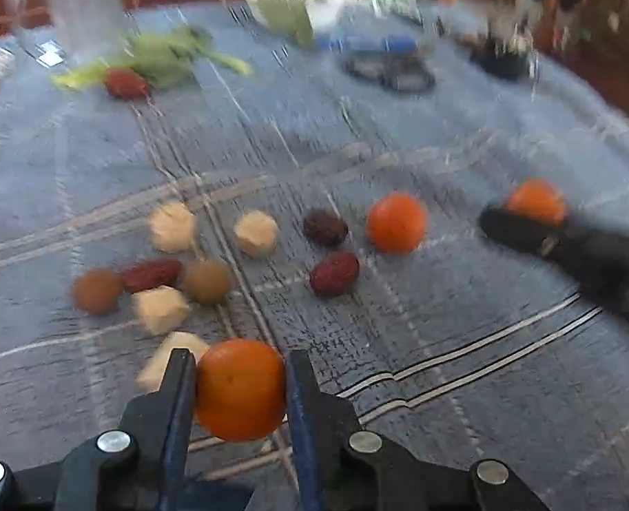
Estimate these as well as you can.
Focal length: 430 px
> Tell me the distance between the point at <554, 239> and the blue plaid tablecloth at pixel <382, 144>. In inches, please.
Measured point to point, the point at <554, 239> and the blue plaid tablecloth at pixel <382, 144> are 7.5 in apart.
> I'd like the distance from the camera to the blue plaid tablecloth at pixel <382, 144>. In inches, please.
The blue plaid tablecloth at pixel <382, 144> lies at roughly 12.2 in from the camera.
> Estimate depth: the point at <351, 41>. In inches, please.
Measured from the camera, the point at <351, 41> is 17.8 in away.
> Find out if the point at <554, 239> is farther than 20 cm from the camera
no
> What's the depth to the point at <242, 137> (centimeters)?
The depth of the point at <242, 137> is 29.1 cm.
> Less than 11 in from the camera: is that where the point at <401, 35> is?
no
